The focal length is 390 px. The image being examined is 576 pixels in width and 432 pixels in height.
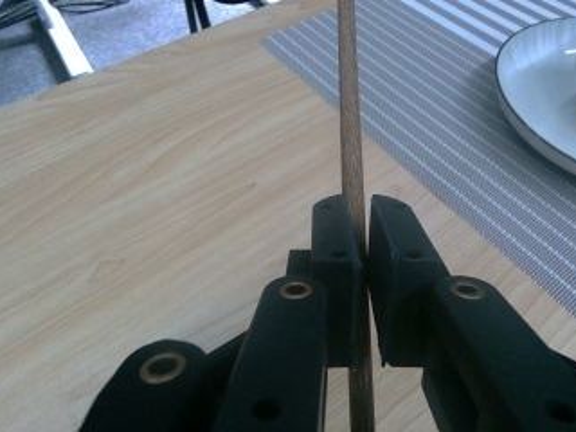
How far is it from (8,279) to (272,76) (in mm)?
230

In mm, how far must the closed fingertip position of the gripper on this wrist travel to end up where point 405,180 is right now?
156

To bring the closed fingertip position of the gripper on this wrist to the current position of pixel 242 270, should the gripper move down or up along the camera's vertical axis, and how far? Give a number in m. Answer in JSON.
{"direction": "down", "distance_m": 0.025}

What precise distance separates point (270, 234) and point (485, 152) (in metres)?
0.159

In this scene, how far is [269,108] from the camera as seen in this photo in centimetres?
30.3

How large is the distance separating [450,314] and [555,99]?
290 mm

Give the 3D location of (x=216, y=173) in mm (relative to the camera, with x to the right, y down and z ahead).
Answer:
(-48, -29, 270)

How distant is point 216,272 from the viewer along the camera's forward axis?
0.747ft

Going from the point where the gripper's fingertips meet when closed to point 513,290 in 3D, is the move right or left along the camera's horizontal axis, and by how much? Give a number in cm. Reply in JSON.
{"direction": "right", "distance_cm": 10.4}

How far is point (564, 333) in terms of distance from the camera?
0.620 ft

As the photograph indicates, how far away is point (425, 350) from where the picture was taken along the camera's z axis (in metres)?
0.078

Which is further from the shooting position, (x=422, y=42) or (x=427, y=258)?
(x=422, y=42)

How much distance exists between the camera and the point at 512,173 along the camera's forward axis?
0.811 feet

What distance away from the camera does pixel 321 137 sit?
28.1 cm

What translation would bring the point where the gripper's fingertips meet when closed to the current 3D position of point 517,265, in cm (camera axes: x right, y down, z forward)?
(11.1, 2.2, 10.0)

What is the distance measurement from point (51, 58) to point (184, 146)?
1475 mm

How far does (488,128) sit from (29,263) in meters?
0.314

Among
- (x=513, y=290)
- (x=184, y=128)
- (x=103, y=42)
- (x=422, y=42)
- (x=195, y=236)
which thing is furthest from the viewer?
(x=103, y=42)

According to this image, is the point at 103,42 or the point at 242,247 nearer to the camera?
the point at 242,247

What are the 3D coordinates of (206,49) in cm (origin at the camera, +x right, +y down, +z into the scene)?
(-7.2, -14.9, 35.4)

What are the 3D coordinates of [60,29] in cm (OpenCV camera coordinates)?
(-81.7, -67.3, 146.8)

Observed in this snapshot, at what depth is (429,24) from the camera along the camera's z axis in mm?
352

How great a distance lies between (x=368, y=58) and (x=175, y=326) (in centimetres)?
26.0

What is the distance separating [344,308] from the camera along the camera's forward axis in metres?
0.079

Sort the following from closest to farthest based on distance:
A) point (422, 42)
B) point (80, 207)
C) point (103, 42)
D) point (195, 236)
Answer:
point (195, 236) → point (80, 207) → point (422, 42) → point (103, 42)

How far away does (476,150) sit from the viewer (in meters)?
0.261

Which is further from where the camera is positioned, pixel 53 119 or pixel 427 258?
pixel 53 119
